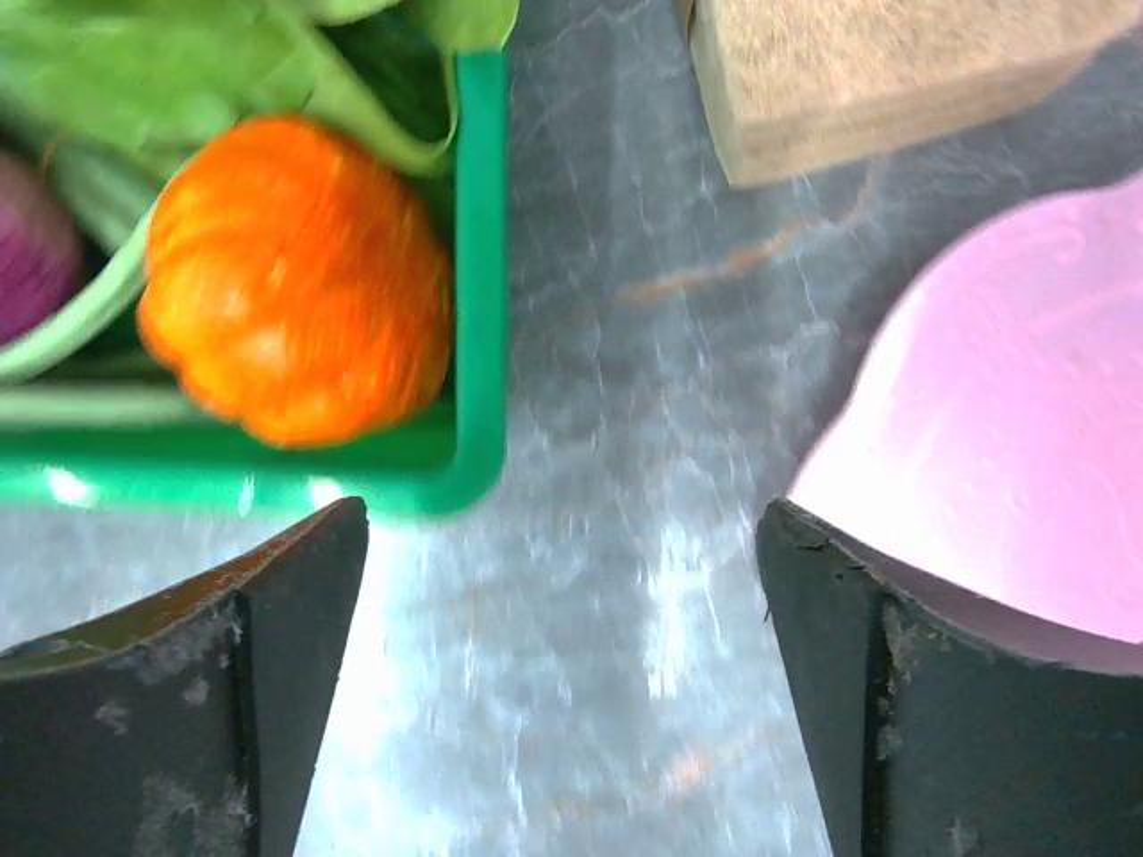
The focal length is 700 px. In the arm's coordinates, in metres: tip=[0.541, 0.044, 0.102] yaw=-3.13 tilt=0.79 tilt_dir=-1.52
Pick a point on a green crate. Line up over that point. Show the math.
Green crate: pixel (431, 465)
Where the gripper would land: (570, 459)
Error right in the picture ≈ -0.035 m
Error up in the picture ≈ 0.005 m
Picture right, in the arm's axes = (cos(yaw), sin(yaw)) = (cos(-3.13), sin(-3.13)) = (-1.000, -0.012)
Picture up, in the arm's axes = (-sin(yaw), cos(yaw)) = (0.012, -1.000)
Move = error right × picture right + error up × picture up = -0.035 × (-1.000, -0.012) + 0.005 × (0.012, -1.000) = (0.035, -0.005) m
Goal = tip + move = (0.541, 0.044) + (0.035, -0.005) = (0.576, 0.039) m
Length of the move = √(0.035² + (-0.005)²) = 0.035 m
Lined up before the move (within 0.02 m)? 0.035 ≥ 0.02, so no
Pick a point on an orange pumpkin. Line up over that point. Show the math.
Orange pumpkin: pixel (295, 307)
Where the gripper would land: (570, 459)
Error right in the picture ≈ -0.058 m
Error up in the picture ≈ 0.045 m
Picture right, in the arm's axes = (cos(yaw), sin(yaw)) = (cos(-3.13), sin(-3.13)) = (-1.000, -0.012)
Picture up, in the arm's axes = (-sin(yaw), cos(yaw)) = (0.012, -1.000)
Move = error right × picture right + error up × picture up = -0.058 × (-1.000, -0.012) + 0.045 × (0.012, -1.000) = (0.059, -0.044) m
Goal = tip + move = (0.541, 0.044) + (0.059, -0.044) = (0.600, 0.000) m
Length of the move = √(0.059² + (-0.044)²) = 0.074 m
Lined up before the move (within 0.02 m)? 0.074 ≥ 0.02, so no
